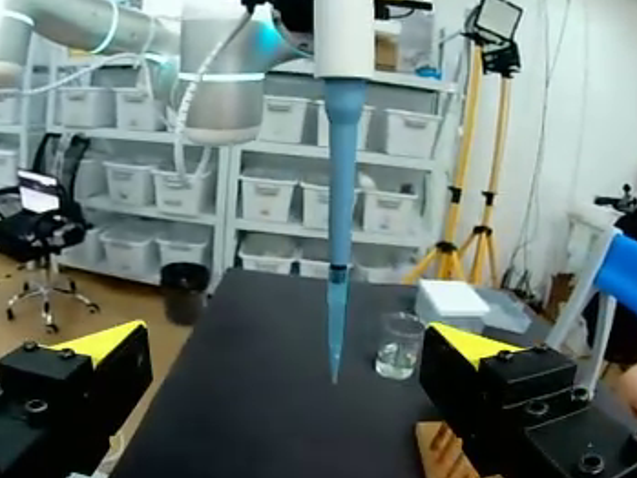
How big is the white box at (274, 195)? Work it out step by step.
True size ≈ 25.4 cm
Endpoints: (243, 192), (292, 198)
Size in the image = √((292 - 243)² + (198 - 192)²) = 49 px
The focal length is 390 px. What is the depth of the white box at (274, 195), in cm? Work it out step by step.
Depth = focal length · true size / size in the image = 390 · 25.4 / 49 = 202.2 cm
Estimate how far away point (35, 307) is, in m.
1.748
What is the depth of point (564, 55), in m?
2.179
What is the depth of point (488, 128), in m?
2.298
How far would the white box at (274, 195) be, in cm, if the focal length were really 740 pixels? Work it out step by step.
Depth = focal length · true size / size in the image = 740 · 25.4 / 49 = 383.6 cm
